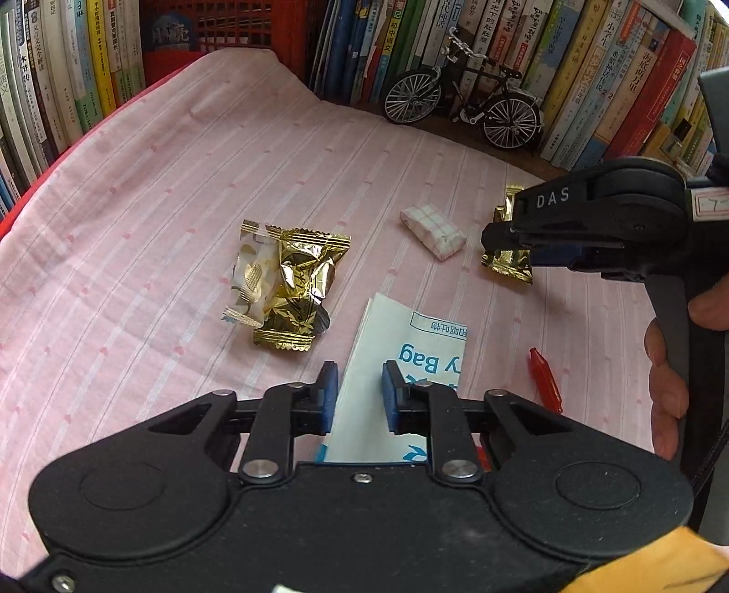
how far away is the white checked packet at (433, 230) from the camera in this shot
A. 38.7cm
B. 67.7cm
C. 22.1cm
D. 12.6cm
C
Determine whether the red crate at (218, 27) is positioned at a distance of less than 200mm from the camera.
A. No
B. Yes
A
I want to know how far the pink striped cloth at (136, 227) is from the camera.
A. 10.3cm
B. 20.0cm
B
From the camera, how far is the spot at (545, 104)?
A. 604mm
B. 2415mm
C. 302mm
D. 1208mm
C
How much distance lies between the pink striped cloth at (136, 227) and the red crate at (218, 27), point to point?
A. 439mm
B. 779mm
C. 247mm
C
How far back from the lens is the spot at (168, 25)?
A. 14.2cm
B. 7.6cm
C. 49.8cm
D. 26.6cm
D
